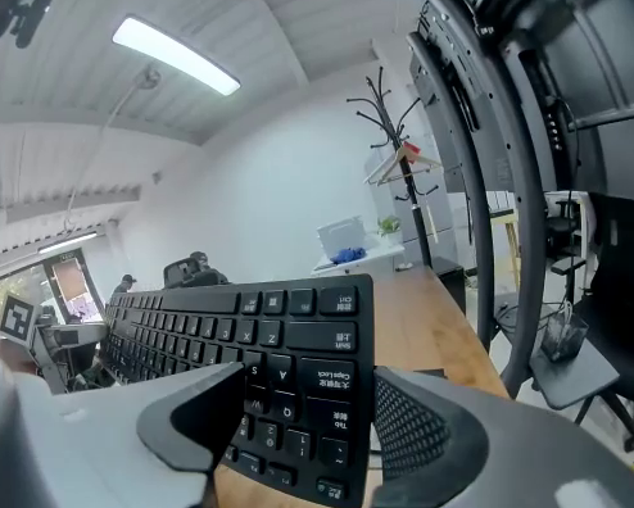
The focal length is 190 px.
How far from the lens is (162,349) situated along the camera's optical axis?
4.76 inches

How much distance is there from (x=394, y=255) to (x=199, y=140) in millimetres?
2813

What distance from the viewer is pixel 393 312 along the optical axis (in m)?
0.516

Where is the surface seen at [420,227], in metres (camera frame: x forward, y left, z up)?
(0.954, -0.541, 0.147)

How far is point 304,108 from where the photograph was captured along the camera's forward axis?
1.931 m

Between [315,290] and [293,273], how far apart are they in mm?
2232

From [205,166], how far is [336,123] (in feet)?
5.644

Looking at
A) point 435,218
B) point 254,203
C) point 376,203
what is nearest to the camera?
point 435,218

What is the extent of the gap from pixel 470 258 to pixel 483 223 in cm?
172.3

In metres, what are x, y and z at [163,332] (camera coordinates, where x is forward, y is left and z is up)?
(0.128, 0.131, -0.064)

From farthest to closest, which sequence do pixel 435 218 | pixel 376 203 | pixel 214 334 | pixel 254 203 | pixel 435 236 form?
pixel 254 203
pixel 376 203
pixel 435 218
pixel 435 236
pixel 214 334

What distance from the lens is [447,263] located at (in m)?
1.265

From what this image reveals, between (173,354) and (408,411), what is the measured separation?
163mm

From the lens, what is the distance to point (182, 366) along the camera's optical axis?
0.363ft

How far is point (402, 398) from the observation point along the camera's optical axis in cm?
6.8

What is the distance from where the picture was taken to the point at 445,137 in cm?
66.2

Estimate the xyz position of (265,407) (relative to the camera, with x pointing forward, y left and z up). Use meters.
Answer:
(0.090, 0.031, -0.090)

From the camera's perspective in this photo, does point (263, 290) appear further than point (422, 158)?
No

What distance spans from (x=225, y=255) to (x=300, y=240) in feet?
3.509

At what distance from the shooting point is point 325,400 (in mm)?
86

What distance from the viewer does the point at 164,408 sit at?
4.5 centimetres

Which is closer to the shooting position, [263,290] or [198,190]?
[263,290]

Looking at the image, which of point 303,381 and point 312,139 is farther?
point 312,139
